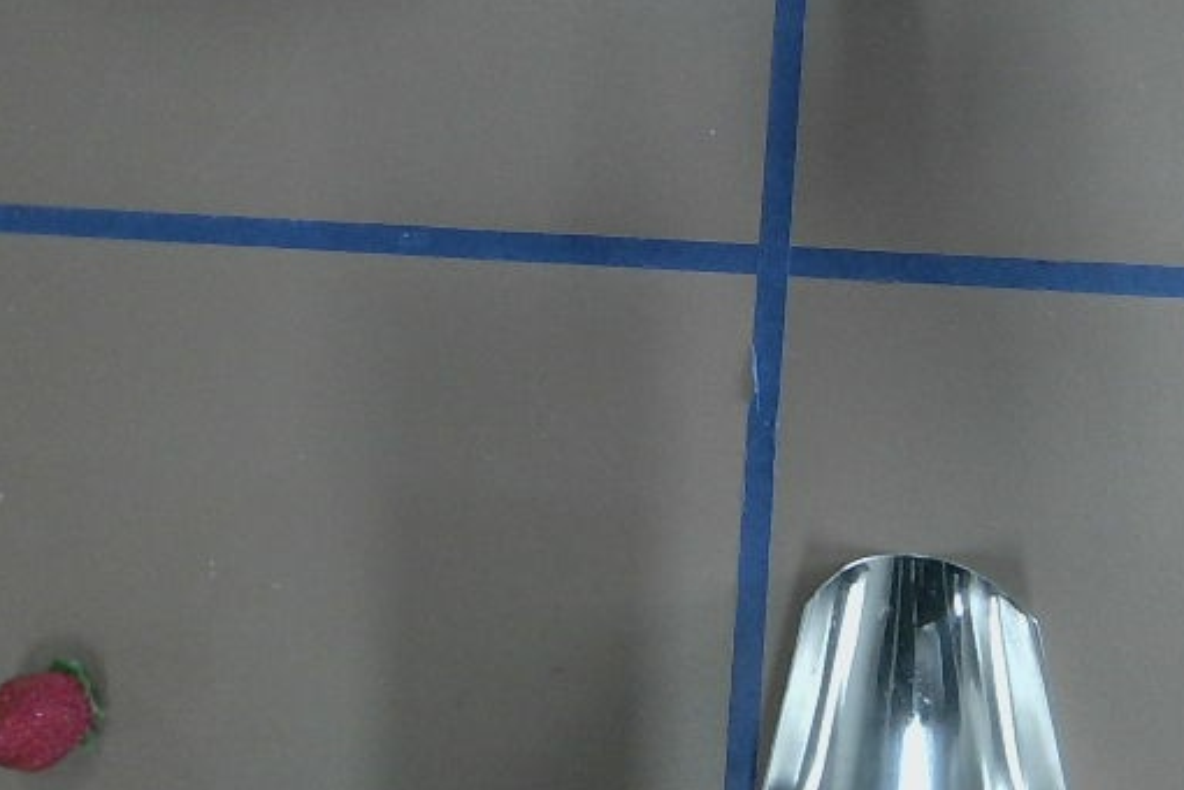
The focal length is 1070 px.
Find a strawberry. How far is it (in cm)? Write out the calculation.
Position in the image: (40, 716)
Edge pixels: (18, 674), (54, 764)
Size in pixels = sqrt((54 - 18)^2 + (764 - 674)^2) = 97 px
Real size: about 3.1 cm
Distance = focal length * real size / size in pixels = 1070 * 3.1 / 97 = 34.2 cm
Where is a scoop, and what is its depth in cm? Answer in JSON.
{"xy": [908, 744], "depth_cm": 32.5}
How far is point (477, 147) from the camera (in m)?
0.357
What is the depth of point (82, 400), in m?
0.362
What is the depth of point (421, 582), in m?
0.353
